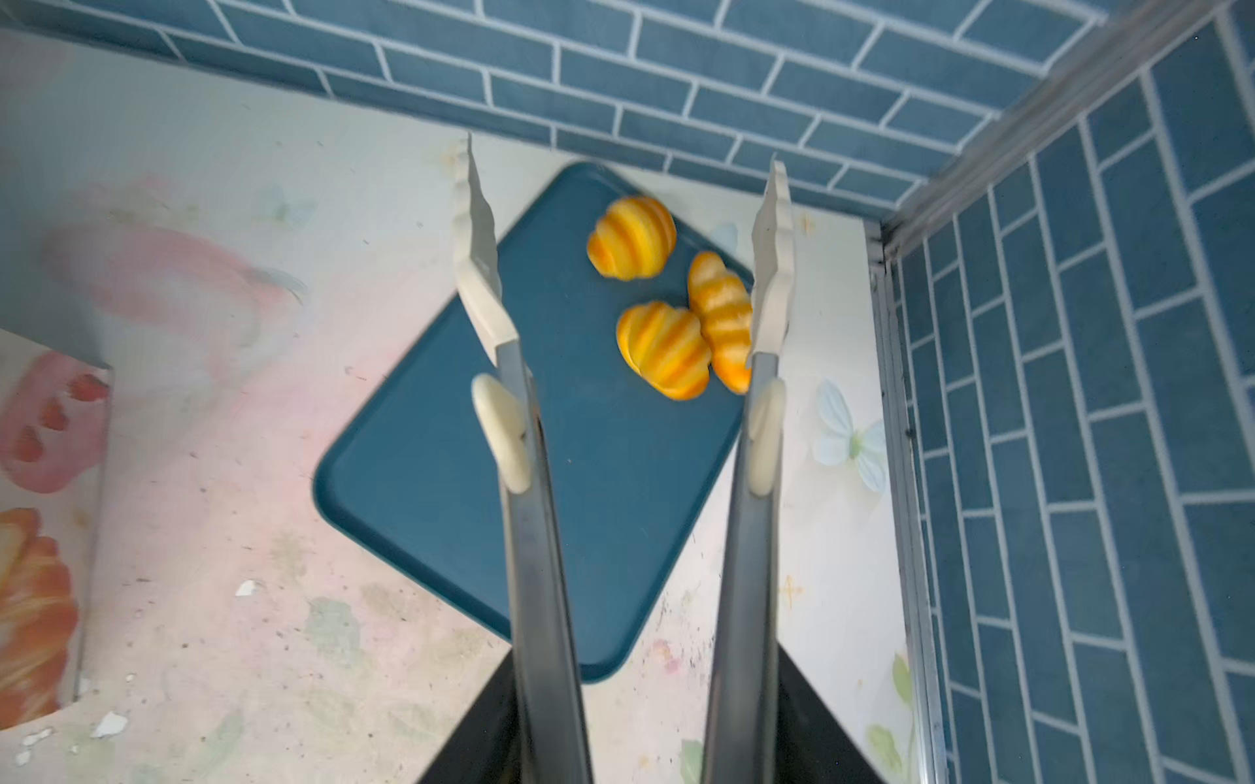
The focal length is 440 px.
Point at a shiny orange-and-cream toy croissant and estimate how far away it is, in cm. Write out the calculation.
Position in the image: (634, 235)
Opposite edges: (598, 221), (667, 257)
Apparent span = √((667 - 598)² + (257 - 221)²) = 78 px
True span ≈ 6.9 cm
Distance = focal length · true span / apparent span = 440 · 6.9 / 78 = 38.9 cm
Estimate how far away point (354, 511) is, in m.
0.333
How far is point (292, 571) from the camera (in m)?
0.318
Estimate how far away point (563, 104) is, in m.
0.431
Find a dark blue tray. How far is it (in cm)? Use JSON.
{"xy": [638, 450], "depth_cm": 39.1}
